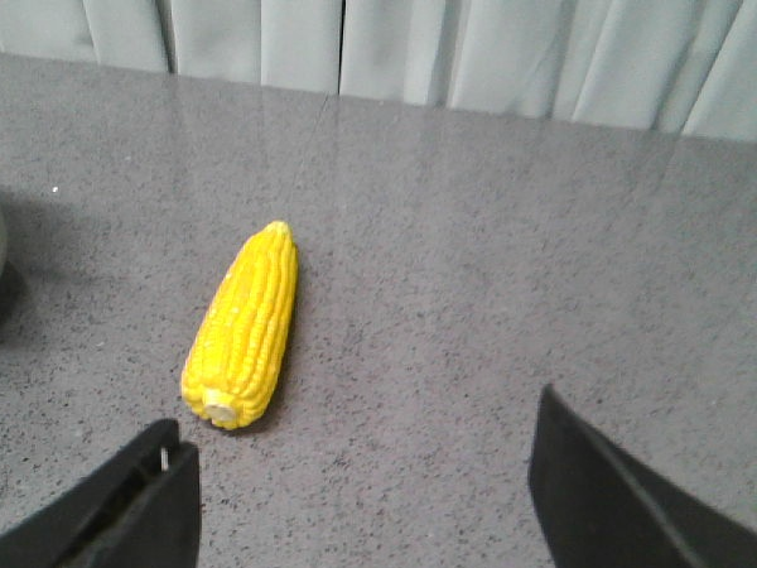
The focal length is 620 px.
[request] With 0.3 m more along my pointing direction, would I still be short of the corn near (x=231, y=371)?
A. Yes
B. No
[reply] B
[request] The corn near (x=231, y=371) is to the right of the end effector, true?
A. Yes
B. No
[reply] B
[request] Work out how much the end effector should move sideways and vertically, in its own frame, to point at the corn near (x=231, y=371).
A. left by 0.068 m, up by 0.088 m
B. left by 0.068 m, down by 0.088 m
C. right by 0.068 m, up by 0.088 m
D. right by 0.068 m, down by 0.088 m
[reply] B
